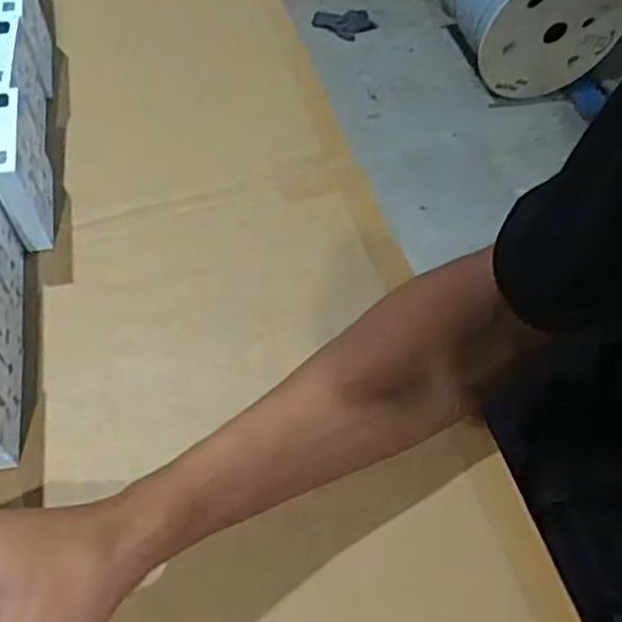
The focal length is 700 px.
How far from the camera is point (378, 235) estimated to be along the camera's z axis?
1.722 ft

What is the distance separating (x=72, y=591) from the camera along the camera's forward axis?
295 mm

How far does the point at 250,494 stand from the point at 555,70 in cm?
156.8

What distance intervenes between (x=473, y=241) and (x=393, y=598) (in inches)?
46.08

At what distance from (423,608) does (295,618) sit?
0.071m

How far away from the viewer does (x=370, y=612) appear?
1.269ft

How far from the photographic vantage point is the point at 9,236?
0.484 meters

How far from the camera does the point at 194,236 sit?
20.85 inches

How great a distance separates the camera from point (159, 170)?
1.854 ft

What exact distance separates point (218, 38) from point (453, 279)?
0.379 m

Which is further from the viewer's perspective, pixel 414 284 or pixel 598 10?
pixel 598 10

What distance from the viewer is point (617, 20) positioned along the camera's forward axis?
157.0 centimetres

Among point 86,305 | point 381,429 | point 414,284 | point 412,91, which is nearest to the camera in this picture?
point 381,429

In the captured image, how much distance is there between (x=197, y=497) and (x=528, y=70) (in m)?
1.552

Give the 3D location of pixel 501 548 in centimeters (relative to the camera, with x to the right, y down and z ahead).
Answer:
(11.0, 13.7, 41.3)

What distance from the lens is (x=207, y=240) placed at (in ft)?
1.729

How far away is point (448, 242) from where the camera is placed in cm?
146.9

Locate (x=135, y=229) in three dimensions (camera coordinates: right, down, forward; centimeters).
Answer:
(-13.7, -6.4, 53.5)

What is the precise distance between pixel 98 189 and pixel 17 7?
0.159 m

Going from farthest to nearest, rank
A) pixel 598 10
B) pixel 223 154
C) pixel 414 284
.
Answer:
pixel 598 10 > pixel 223 154 > pixel 414 284

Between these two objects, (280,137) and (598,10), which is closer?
(280,137)

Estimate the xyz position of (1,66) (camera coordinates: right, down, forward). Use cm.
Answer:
(-23.2, -18.4, 50.5)

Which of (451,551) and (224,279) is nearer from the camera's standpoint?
(451,551)
